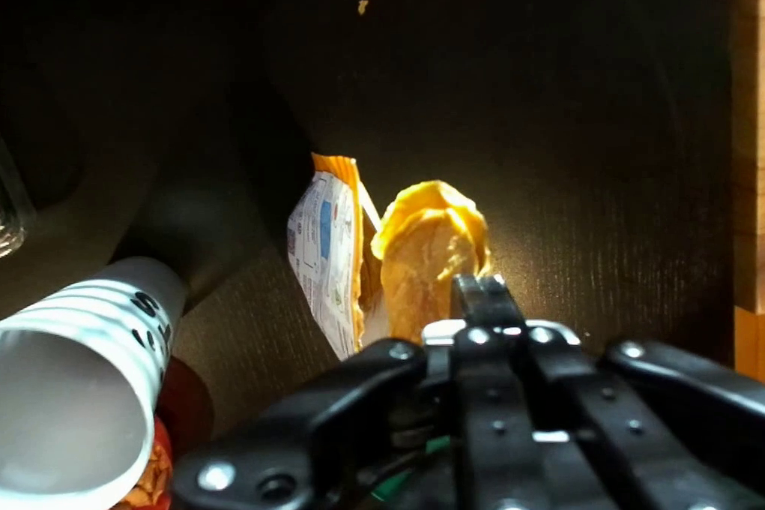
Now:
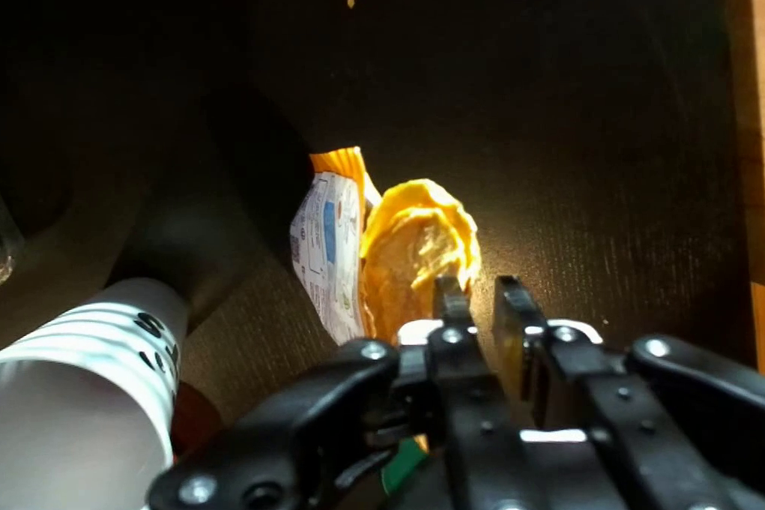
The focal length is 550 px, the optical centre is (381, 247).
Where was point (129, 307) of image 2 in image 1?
[127, 285]
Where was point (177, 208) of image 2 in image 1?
[181, 194]
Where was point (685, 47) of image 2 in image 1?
[687, 74]
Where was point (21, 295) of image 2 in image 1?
[30, 264]
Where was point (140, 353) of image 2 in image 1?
[133, 331]
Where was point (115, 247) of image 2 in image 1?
[120, 226]
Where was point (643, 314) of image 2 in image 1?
[624, 329]
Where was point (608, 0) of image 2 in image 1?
[613, 23]
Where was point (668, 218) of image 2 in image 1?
[657, 239]
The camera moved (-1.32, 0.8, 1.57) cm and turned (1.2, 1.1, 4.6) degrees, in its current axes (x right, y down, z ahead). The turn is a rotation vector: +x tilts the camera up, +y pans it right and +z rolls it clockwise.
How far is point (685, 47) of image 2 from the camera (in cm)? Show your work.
Same point in image 1: (687, 74)
Lens distortion: small
With the camera's turn undone = (687, 74) rotated by (-1.2, -1.1, -4.6) degrees = (657, 65)
Shift in x = 657 - 685 = -28 px
Pixels from centre = 657 - 381 = 276 px
Depth = (focal length × move right - pixels from centre × move ahead) / shift = (550 × (-1.32) - 276 × 1.57) / (-28) = (-726 - 433.32) / (-28) = -1159.32 / (-28) = 41.4 cm
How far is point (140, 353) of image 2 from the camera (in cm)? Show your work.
Same point in image 1: (133, 331)
Lens distortion: small
With the camera's turn undone = (133, 331) rotated by (-1.2, -1.1, -4.6) degrees = (127, 364)
Shift in x = 127 - 140 = -13 px
Pixels from centre = 127 - 381 = -254 px
Depth = (focal length × move right - pixels from centre × move ahead) / shift = (550 × (-1.32) - (-254) × 1.57) / (-13) = (-726 - (-398.78)) / (-13) = -327.22 / (-13) = 25.2 cm
